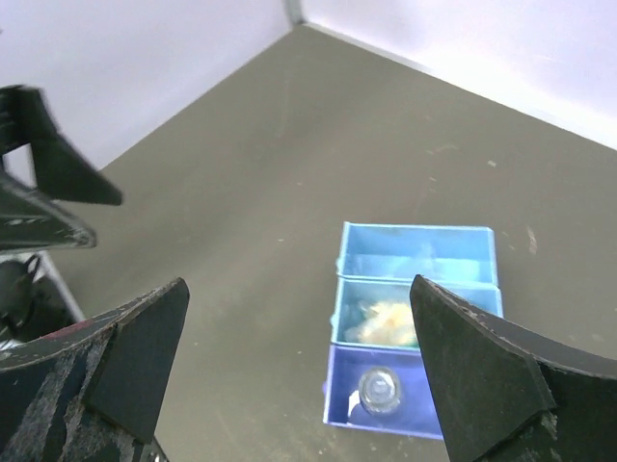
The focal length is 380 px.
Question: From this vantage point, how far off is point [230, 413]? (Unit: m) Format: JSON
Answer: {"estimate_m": 0.446}

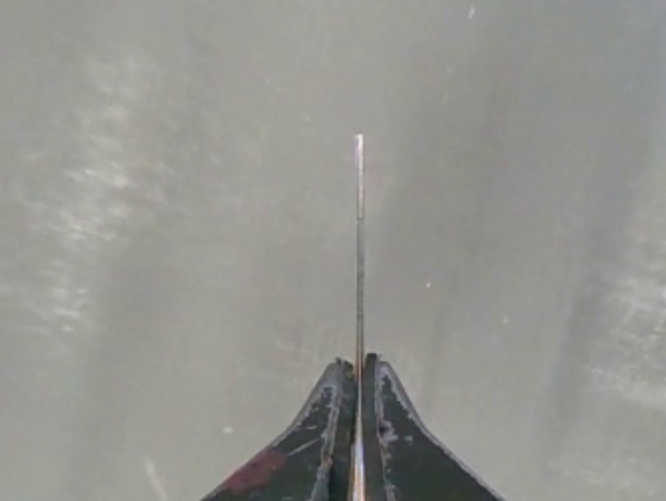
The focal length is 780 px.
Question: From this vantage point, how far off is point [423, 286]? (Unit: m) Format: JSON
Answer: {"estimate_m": 0.258}

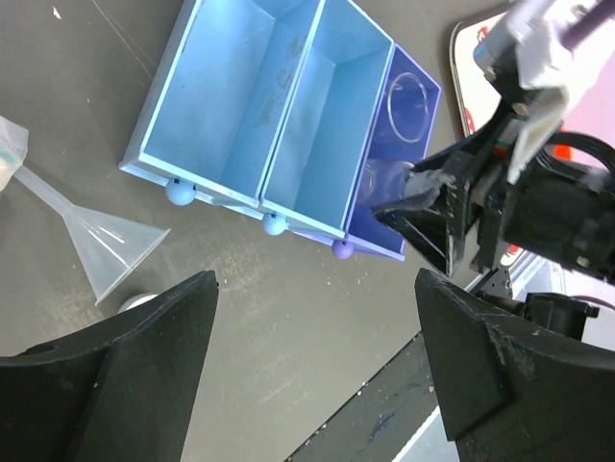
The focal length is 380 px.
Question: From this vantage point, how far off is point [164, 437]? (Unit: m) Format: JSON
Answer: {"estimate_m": 0.099}

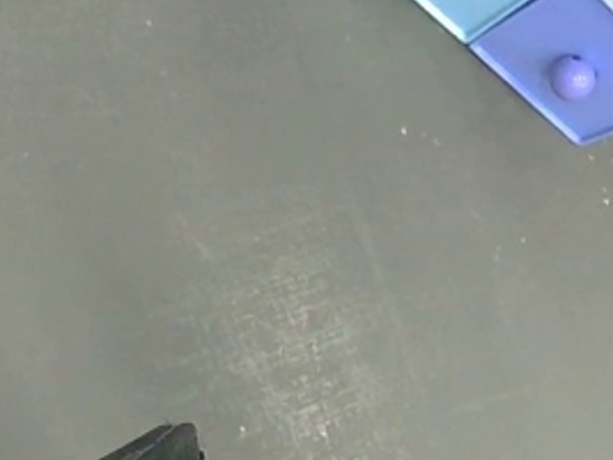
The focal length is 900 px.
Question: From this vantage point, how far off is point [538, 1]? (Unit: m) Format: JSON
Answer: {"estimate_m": 0.358}

